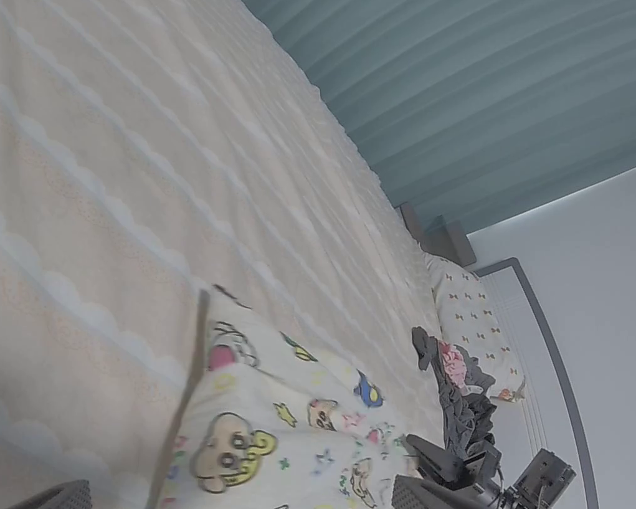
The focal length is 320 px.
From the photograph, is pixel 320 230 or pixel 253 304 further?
pixel 320 230

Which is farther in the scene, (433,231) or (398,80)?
(433,231)

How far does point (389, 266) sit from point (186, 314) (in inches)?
26.64

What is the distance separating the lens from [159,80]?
319mm

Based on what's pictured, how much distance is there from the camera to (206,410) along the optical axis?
160 millimetres

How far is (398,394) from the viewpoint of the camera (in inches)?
21.39

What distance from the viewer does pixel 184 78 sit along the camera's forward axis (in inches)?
14.36

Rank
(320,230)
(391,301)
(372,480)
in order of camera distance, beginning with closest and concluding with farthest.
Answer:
(372,480) → (320,230) → (391,301)

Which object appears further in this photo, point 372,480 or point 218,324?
point 372,480

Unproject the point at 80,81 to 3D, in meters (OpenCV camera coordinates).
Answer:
(-0.187, -0.160, 0.218)

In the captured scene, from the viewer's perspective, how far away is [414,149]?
1.635 metres

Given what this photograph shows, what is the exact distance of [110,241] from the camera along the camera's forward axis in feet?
0.603

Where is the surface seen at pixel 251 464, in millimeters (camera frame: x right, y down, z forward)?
(-32, 111, 146)

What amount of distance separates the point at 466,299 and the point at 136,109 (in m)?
1.455

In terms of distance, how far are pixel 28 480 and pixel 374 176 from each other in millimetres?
1438

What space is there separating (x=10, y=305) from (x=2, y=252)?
3.0 centimetres

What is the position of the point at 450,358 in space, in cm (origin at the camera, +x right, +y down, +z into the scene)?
(40.7, 29.2, 93.0)

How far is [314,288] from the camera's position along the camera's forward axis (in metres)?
0.411

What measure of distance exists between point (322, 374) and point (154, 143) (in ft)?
0.819

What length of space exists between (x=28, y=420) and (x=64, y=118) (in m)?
0.210

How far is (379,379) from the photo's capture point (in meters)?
0.484

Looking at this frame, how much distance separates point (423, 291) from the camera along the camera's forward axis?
1.201 metres

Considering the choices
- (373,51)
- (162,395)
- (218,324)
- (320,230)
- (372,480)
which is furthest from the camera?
(373,51)
